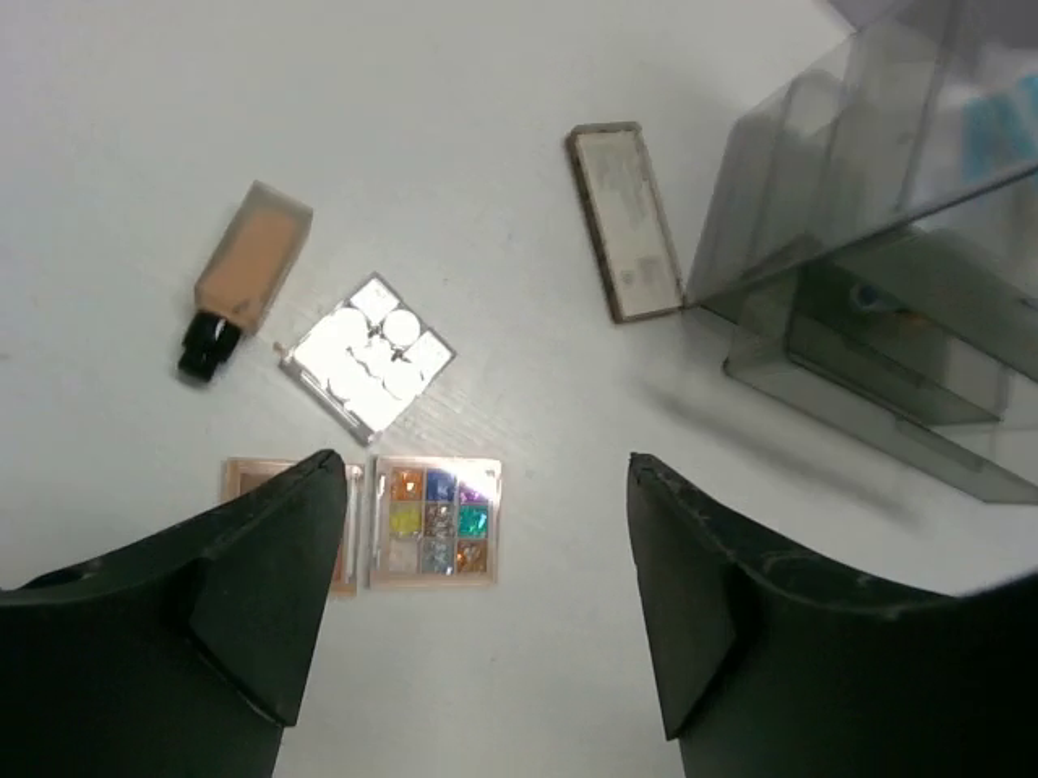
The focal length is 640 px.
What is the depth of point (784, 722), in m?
0.067
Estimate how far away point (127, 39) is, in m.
0.326
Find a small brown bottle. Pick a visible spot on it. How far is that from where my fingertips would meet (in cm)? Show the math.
Where the fingertips would meet: at (483, 467), depth ~ 14.9 cm
Small brown bottle: at (253, 258), depth ~ 30.8 cm
Ahead = object depth - fingertip depth = 30.8 - 14.9 = 15.9 cm
Right of the fingertips ~ -11.7 cm
Down from the fingertips ~ -8.3 cm
Total distance = sqrt(ahead**2 + right**2 + down**2) = sqrt(15.9**2 + (-11.7)**2 + (-8.3)**2) = 21.4 cm
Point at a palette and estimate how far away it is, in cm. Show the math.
Location: (438, 503)
Opposite edges: (435, 457), (435, 585)
Span in pixels = 585 - 457 = 128 px
Physical span ~ 7.0 cm
Distance = focal length * physical span / span in pixels = 640 * 7.0 / 128 = 35.0 cm
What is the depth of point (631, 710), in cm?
38.0
